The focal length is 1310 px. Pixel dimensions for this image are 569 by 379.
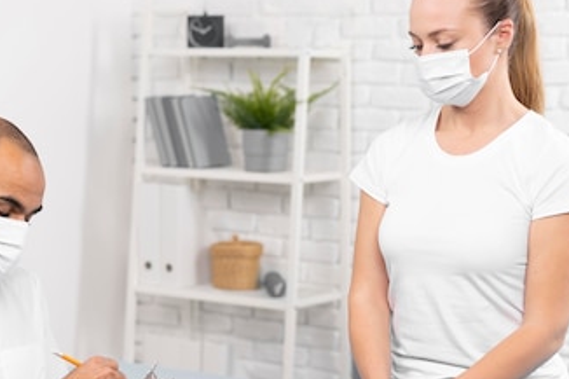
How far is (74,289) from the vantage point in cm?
387

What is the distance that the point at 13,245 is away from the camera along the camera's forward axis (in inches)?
71.7

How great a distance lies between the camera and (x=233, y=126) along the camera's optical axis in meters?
3.87

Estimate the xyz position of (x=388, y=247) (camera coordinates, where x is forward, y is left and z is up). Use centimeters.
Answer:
(208, -16, -9)

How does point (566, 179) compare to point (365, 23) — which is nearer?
point (566, 179)

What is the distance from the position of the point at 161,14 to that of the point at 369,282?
79.2 inches

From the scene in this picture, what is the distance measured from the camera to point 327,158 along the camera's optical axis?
12.2 feet

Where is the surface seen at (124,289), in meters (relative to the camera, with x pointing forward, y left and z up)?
(4.09, 0.50, -0.31)

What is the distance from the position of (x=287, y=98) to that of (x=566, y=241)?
69.6 inches

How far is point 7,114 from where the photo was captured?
3.59 metres

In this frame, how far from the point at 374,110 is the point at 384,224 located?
1.55m

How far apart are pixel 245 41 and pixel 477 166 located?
1851 mm

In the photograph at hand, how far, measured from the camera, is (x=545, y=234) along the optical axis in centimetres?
196

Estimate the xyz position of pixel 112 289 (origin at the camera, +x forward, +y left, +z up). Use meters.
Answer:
(4.03, 0.53, -0.31)

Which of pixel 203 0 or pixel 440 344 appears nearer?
pixel 440 344

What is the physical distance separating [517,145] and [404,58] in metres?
1.55

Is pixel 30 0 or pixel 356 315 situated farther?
pixel 30 0

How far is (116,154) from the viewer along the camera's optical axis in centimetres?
400

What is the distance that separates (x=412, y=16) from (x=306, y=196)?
1.73 metres

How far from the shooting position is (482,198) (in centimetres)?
200

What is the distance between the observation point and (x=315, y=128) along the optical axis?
3.73 metres
